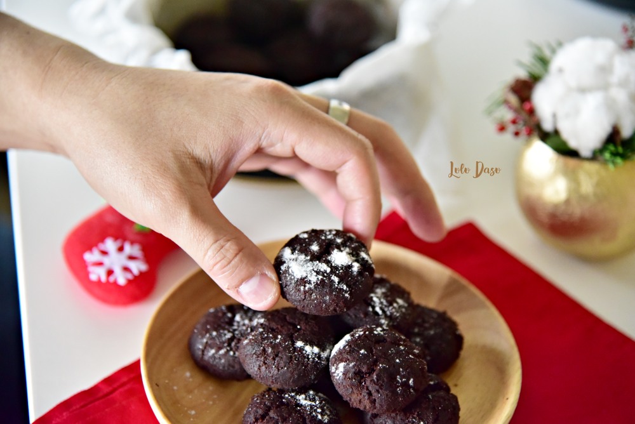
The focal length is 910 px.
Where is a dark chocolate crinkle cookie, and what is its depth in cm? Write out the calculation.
Pixel: (324, 271)
Opposite edges: (276, 270), (374, 272)
Size in pixels = sqrt((374 - 276)^2 + (272 - 270)^2) = 98 px
True size ≈ 4.5 cm
Distance from the camera = focal length * true size / size in pixels = 910 * 4.5 / 98 = 41.8 cm
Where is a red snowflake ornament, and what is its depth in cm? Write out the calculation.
Pixel: (115, 257)
Opposite edges: (66, 238), (155, 272)
Size in pixels = sqrt((155 - 66)^2 + (272 - 238)^2) = 95 px
True size ≈ 5.2 cm
Distance from the camera = focal length * true size / size in pixels = 910 * 5.2 / 95 = 49.8 cm
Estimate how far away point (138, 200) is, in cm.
40.7
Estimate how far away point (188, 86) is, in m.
0.43
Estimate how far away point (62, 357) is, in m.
0.46
